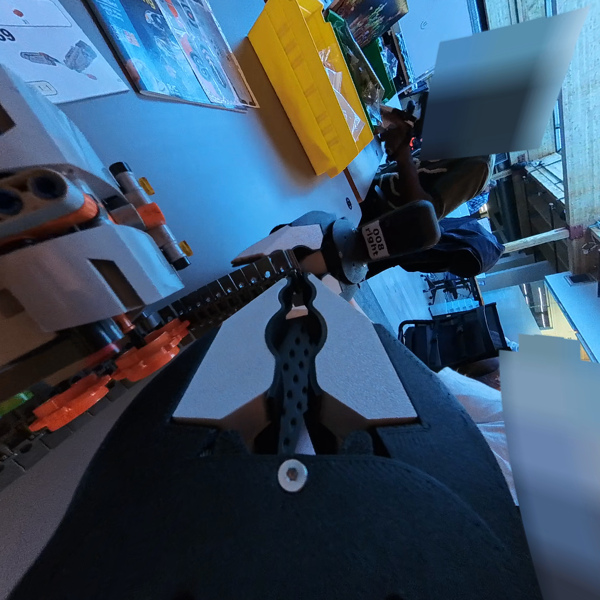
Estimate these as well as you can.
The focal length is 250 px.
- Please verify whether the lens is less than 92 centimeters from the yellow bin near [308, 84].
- yes
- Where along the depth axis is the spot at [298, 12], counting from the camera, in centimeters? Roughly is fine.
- The spot at [298, 12] sits about 40 centimeters away.
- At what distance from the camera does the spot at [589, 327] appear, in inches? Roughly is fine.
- It's about 176 inches away.
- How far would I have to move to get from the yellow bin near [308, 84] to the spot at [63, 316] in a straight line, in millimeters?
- I'd say 563 millimeters.
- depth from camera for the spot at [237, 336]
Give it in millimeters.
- Approximately 91 millimeters.
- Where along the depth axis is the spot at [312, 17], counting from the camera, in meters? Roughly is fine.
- 0.54 meters, roughly.
